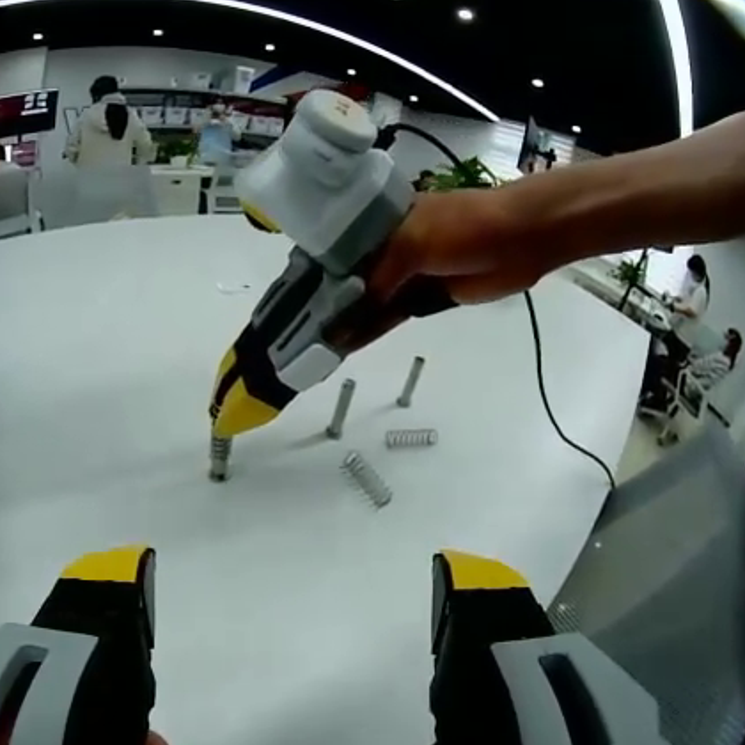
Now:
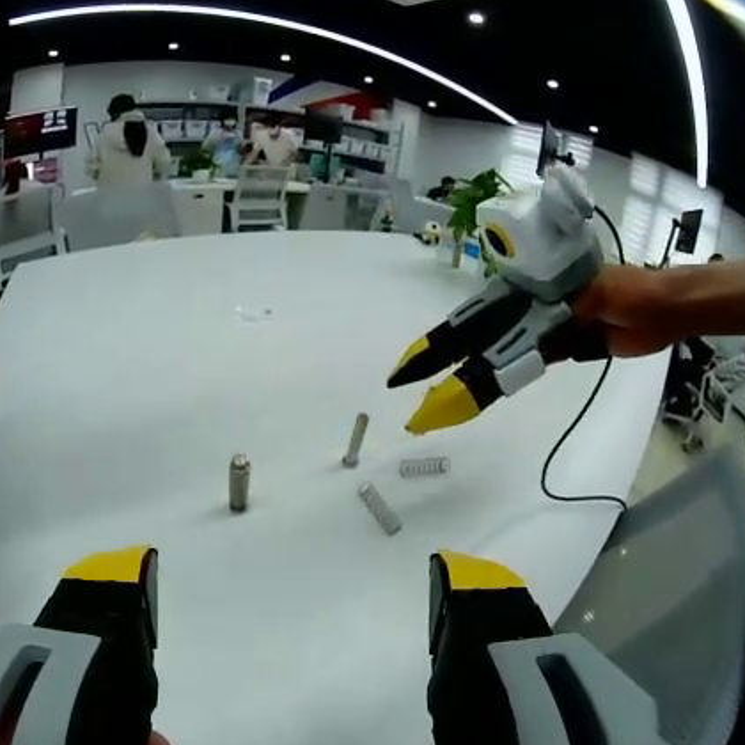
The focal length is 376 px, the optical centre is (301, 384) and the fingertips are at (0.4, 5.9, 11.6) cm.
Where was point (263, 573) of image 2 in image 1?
[248, 549]
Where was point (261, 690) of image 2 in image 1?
[251, 681]
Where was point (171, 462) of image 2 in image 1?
[147, 431]
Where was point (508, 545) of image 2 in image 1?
[500, 518]
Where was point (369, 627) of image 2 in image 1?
[362, 606]
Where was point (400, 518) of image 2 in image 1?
[389, 490]
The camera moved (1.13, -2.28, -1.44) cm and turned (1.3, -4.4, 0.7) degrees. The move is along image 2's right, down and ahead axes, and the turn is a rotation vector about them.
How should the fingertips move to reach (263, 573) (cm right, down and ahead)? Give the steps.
Match in image 1: (248, 549)
Lens distortion: too large to triangulate
Depth ~ 25.2 cm
Right of the camera ~ -2.8 cm
Down from the camera ~ 14.0 cm
From the fingertips = (right, down, depth) - fingertips = (-2.8, 14.0, 25.2) - (0.4, 5.9, 11.6) = (-3.2, 8.1, 13.6) cm
Would closing now pinch that exact spot? no
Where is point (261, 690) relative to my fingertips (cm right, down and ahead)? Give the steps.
Match in image 1: (251, 681)
Lens distortion: large, but it mostly cancels out here
With the camera's turn undone = (251, 681) rotated by (-1.3, 4.4, -0.7) degrees = (283, 693)
Disparity in x = 283 - 261 = 22 px
Pixels from centre = 283 - 301 = -18 px
Depth = (focal length * move right - pixels from centre * move ahead) / disparity = (376 * 1.13 - (-18) * (-1.44)) / 22 = (424.88 - 25.92) / 22 = 398.96 / 22 = 18.1 cm
Right of the camera ~ -2.6 cm
Down from the camera ~ 19.7 cm
From the fingertips = (right, down, depth) - fingertips = (-2.6, 19.7, 18.1) - (0.4, 5.9, 11.6) = (-3.0, 13.8, 6.5) cm
Would closing now pinch that exact spot? no
